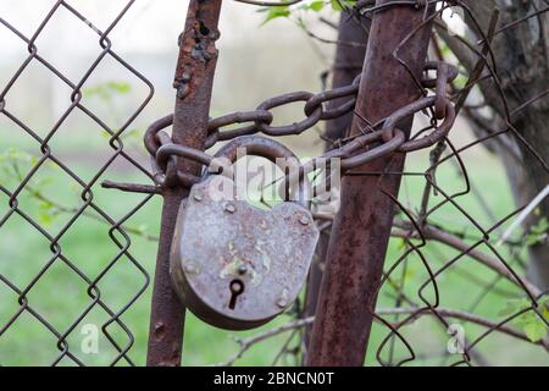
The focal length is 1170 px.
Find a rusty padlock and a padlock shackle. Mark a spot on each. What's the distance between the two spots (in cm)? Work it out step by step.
Rusty padlock: at (240, 248), depth ≈ 68.2 cm
Padlock shackle: at (271, 155), depth ≈ 71.5 cm
Gap in the image plane ≈ 5.8 cm
Depth gap = 71.5 − 68.2 = 3.3 cm
Straight-line distance = √(gap in the image plane² + depth gap²) = √(5.8² + 3.3²) = 6.7 cm
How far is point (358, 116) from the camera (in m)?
0.79
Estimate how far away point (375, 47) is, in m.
0.79
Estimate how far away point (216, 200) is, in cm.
68.8
